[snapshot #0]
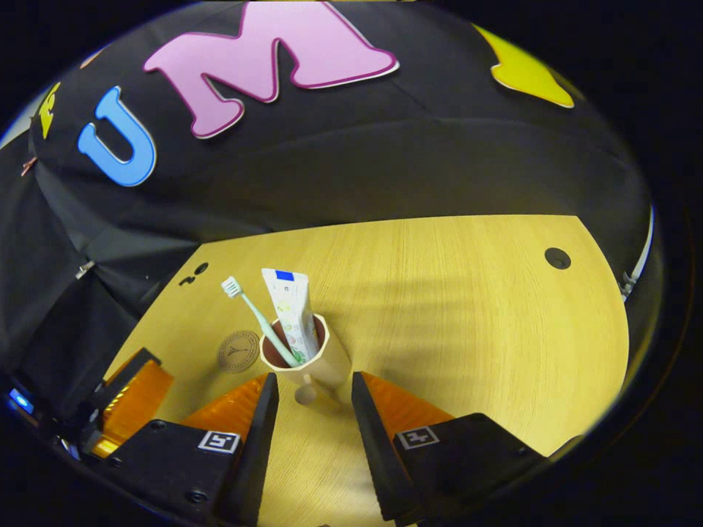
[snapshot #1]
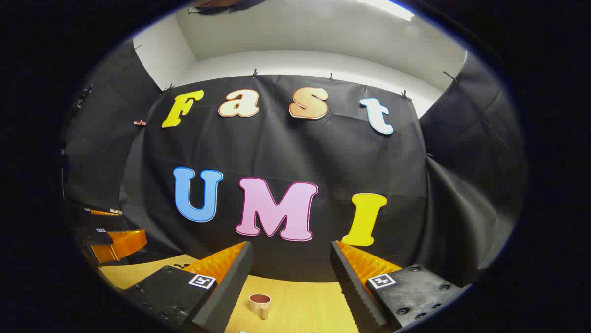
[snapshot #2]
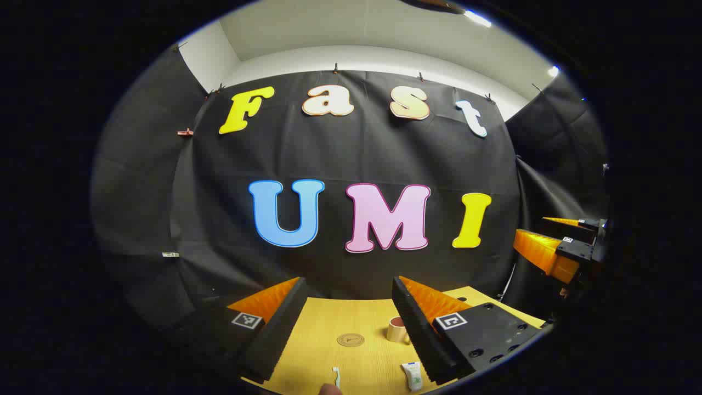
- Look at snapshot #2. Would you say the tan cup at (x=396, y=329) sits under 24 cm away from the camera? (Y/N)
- N
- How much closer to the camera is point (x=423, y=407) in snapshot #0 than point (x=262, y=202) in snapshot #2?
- 57.5 cm
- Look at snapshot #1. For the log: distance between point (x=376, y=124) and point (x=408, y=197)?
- approx. 45.4 cm
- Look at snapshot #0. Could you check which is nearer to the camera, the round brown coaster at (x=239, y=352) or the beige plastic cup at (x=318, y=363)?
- the beige plastic cup
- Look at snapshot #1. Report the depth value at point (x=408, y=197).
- approx. 63.2 cm
